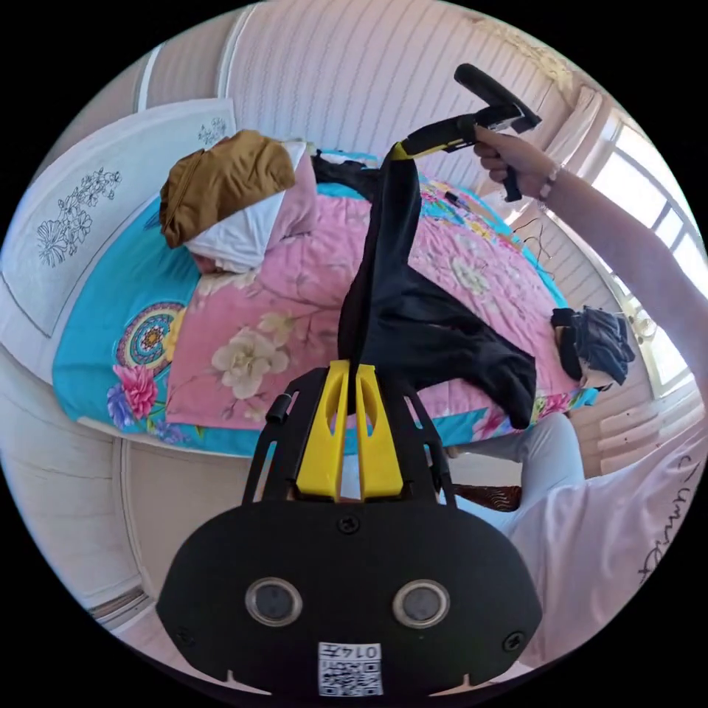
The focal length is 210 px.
In this picture, how far from the camera is the surface at (195, 445)?
1) 68 cm
2) 32 cm
=> 2
Determine whether the surface at (500, 248) or the surface at (369, 519) is closer to the camera.
1) the surface at (369, 519)
2) the surface at (500, 248)
=> 1
Which is nearer in depth, the surface at (505, 411) or the surface at (293, 450)?
1) the surface at (293, 450)
2) the surface at (505, 411)
=> 1
Farther one, the surface at (517, 296) or the surface at (317, 241)?
1) the surface at (317, 241)
2) the surface at (517, 296)
=> 2
